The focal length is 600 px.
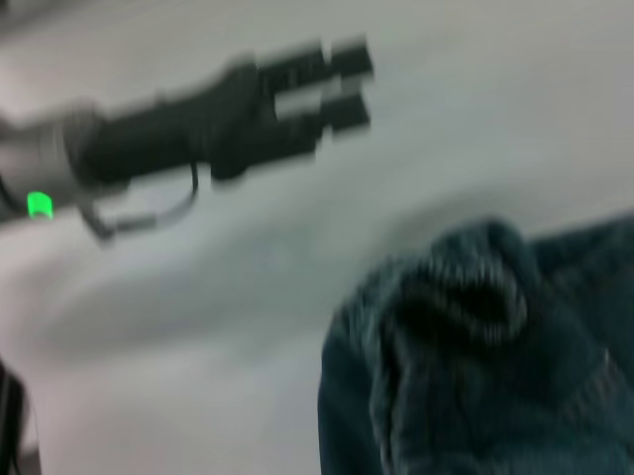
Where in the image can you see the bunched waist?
(466, 296)

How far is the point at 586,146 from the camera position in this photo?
14.10 inches

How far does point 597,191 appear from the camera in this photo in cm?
34.3

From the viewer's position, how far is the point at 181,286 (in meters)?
0.397

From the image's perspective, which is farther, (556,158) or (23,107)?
(23,107)

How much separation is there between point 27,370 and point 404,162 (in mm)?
284

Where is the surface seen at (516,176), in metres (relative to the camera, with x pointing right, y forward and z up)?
(0.116, 0.362, 0.037)

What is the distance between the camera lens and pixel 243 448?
330 mm

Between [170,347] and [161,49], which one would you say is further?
[161,49]

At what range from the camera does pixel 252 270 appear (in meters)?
0.386

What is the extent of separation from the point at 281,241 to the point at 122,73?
0.810 feet

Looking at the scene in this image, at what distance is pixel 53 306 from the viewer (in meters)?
0.420

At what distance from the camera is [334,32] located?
473mm

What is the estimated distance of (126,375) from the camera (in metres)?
0.377

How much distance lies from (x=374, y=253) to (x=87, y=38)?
0.378 m

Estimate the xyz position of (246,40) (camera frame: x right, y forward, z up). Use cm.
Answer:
(-6.4, 50.0, 16.5)

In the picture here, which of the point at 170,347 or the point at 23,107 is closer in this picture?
the point at 170,347

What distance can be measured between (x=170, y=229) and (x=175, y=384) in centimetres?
11.4
